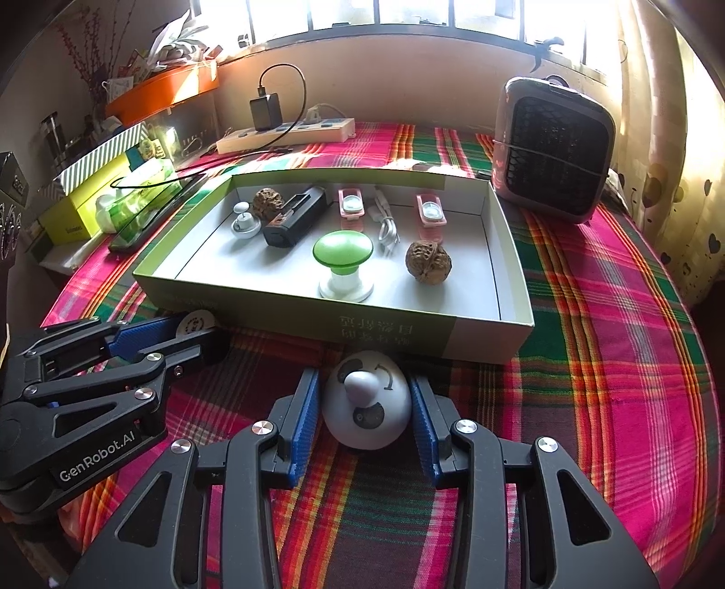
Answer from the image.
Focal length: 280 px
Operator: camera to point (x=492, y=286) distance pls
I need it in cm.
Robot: About 16.5 centimetres.
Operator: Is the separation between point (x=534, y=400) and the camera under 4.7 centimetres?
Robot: No
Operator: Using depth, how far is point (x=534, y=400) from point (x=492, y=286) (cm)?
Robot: My estimate is 7.8 centimetres.
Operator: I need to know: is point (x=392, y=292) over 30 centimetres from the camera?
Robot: No
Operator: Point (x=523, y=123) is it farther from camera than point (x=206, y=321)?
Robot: Yes
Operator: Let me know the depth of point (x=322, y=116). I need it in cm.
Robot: I'd say 41.8 centimetres.
